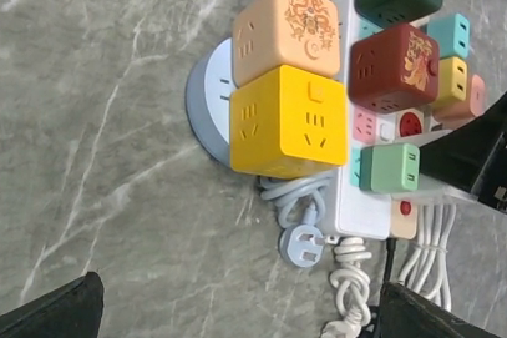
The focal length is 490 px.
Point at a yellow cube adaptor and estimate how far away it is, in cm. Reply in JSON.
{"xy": [289, 135], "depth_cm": 30.5}
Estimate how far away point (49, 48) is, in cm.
30.4
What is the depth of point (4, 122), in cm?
28.8
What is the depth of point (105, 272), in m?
0.327
